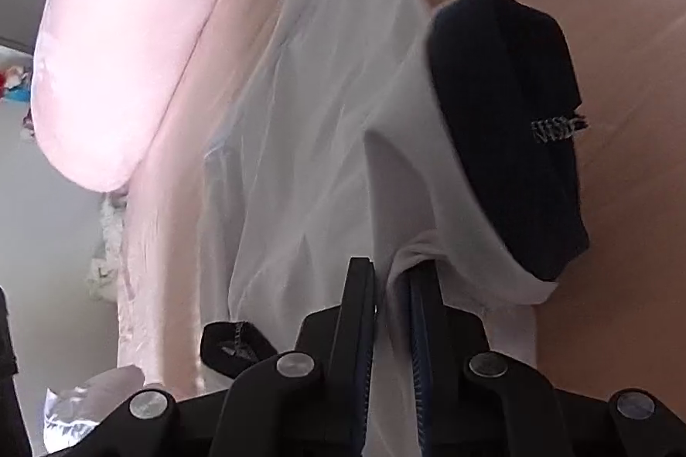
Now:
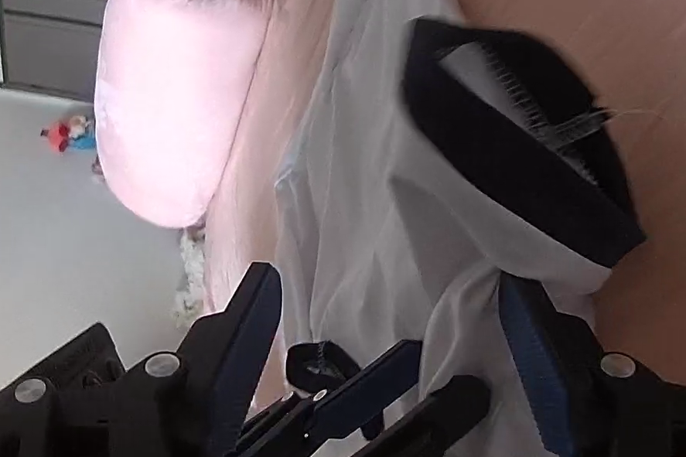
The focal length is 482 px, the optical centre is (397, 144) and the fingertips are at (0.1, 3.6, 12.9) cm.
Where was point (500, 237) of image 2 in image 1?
[456, 225]
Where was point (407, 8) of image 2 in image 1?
out of view
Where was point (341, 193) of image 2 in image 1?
[271, 172]
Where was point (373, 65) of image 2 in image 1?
[323, 45]
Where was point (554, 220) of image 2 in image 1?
[511, 216]
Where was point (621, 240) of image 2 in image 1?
[570, 245]
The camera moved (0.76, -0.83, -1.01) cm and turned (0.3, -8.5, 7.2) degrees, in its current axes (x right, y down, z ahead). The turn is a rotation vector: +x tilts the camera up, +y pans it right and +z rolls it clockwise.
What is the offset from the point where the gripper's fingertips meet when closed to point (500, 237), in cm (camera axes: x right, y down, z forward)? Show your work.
Match in image 1: (456, 225)
Lens distortion: small
Without the rotation = (456, 225) rotated by (-0.3, 8.5, -7.2) degrees = (541, 217)
Shift in x = 541 - 500 = 41 px
Pixels from centre = 541 - 397 = 144 px
Depth = (focal length × move right - pixels from centre × move ahead) / shift = (482 × 0.76 - 144 × (-1.01)) / 41 = (366.32 - (-145.44)) / 41 = 511.76 / 41 = 12.5 cm
Right of the camera ≈ 2.8 cm
Down from the camera ≈ 2.5 cm
Offset = (right, down, depth) - fingertips = (2.8, 2.5, 12.5) - (0.1, 3.6, 12.9) = (2.7, -1.1, -0.4) cm
Between the fingers? maybe
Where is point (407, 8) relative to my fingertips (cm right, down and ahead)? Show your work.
Match in image 1: out of view, so can't triangulate
Depth by eye ≈ 31.4 cm
Right of the camera ≈ 0.7 cm
Down from the camera ≈ -9.1 cm
Offset = (right, down, depth) - fingertips = (0.7, -9.1, 31.4) - (0.1, 3.6, 12.9) = (0.6, -12.7, 18.5) cm
Between the fingers? no
